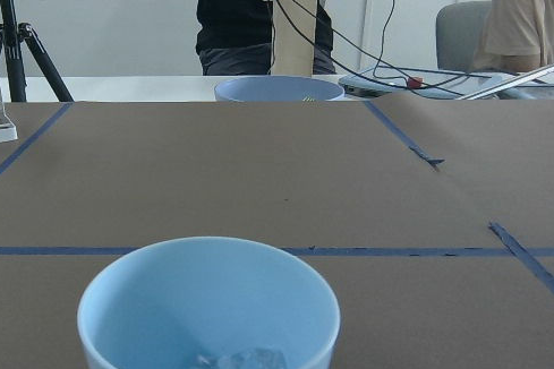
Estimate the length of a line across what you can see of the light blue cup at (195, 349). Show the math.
Real span: about 6.5 cm
Edge pixels: (85, 349), (332, 349)
Span in pixels = 332 - 85 = 247 px
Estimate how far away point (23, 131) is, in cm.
60.0
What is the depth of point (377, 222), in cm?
38.8
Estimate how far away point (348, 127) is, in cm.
60.0
